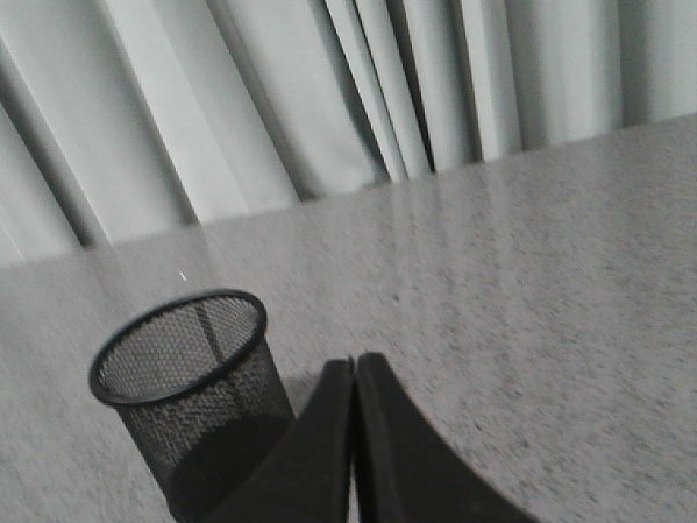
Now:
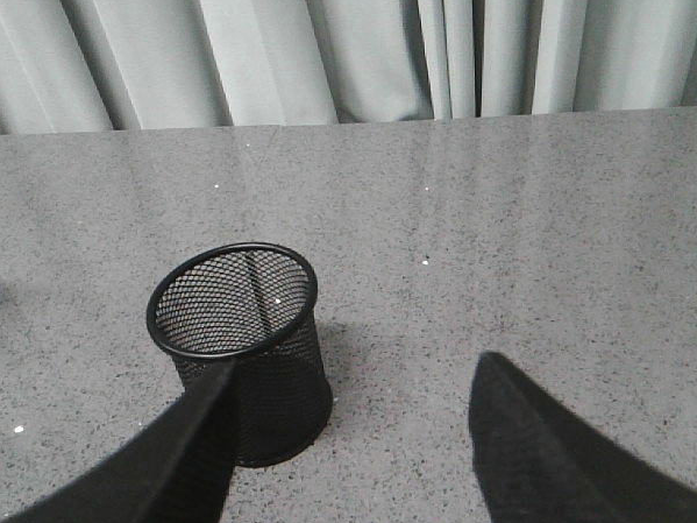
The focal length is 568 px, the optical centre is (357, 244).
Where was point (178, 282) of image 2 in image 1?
[125, 342]
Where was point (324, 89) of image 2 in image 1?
[280, 172]
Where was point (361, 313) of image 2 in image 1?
hidden
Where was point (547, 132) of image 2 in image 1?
[499, 172]
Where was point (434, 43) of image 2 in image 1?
[376, 112]
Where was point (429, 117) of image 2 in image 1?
[386, 181]
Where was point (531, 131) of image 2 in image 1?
[484, 173]
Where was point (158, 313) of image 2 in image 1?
[103, 374]
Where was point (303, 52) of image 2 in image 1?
[254, 140]
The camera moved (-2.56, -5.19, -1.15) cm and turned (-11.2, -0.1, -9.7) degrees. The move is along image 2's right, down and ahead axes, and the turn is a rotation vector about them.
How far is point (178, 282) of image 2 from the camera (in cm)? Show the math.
Match in image 1: (125, 342)
Lens distortion: small
With the camera's turn undone = (125, 342) rotated by (11.2, 0.1, 9.7) degrees = (124, 191)
Disparity in y = 191 - 282 = -91 px
Pixels from centre = 191 - 244 = -53 px
Depth = (focal length × move down - pixels from centre × move ahead) / disparity = (568 × (-5.19) - (-53) × (-1.15)) / (-91) = (-2947.92 - 60.95) / (-91) = -3008.87 / (-91) = 33.1 cm
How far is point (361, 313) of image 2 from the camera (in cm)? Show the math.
Match in image 1: hidden, so can't triangulate
Depth by eye ≈ 41.9 cm
